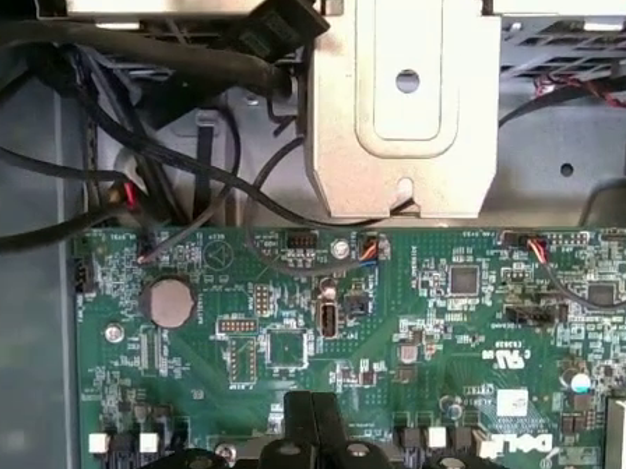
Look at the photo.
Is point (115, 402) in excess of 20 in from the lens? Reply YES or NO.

NO

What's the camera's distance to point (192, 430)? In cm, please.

23.3 cm, roughly.

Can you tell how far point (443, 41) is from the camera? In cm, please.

It's about 14.6 cm away.

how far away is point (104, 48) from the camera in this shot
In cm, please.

Point (104, 48) sits about 13.1 cm away.

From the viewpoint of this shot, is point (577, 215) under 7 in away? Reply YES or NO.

NO

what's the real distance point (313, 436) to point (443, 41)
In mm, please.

Approximately 103 mm.

